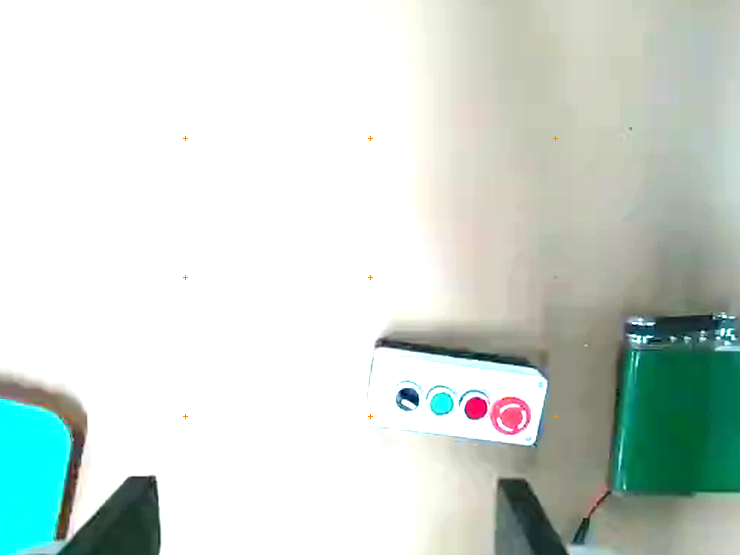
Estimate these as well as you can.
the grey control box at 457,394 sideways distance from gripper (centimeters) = right 9.5
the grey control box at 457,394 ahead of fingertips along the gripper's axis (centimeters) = 39.6
